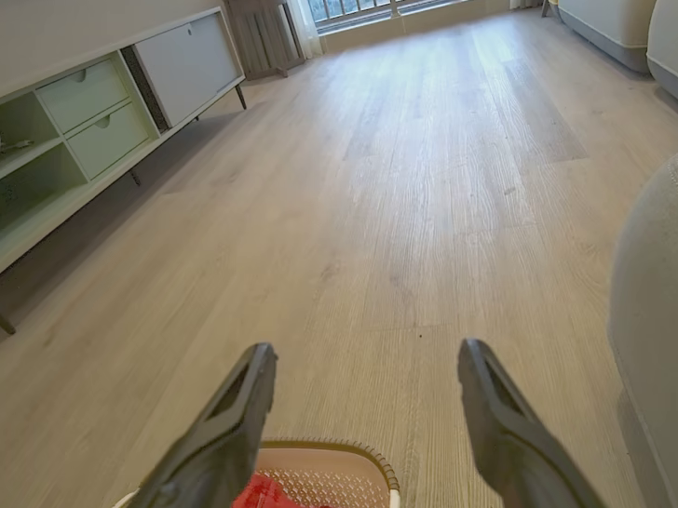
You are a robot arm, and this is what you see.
* **more distant: the surface at (264,157) or the surface at (139,351):** The surface at (264,157).
* **dist the surface at (139,351) to the surface at (328,232):** 54 centimeters.
* **farthest of the surface at (92,283) and the surface at (172,171):** The surface at (172,171).
* **the surface at (128,244) camera range:** 156 centimeters.
* **the surface at (517,127) to the surface at (172,171) straight line:** 148 centimeters.
* **the surface at (328,232) camera distance:** 124 centimeters.
* **lens-to-surface at (517,127) distance:** 150 centimeters.
* **estimated 3D distance, the surface at (264,157) to the surface at (92,283):** 85 centimeters.
